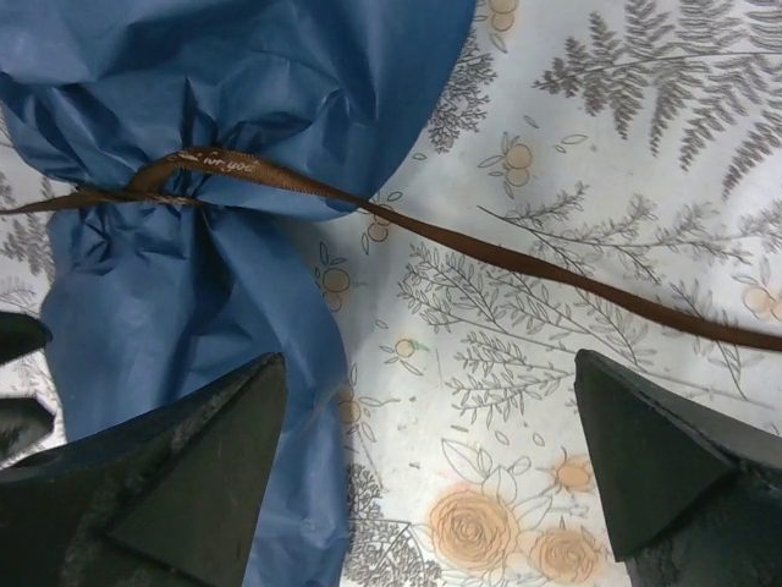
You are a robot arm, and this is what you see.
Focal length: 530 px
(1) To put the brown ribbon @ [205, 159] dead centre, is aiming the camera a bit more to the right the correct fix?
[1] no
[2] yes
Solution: [1]
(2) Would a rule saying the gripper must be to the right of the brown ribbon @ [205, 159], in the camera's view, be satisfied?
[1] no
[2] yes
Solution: [2]
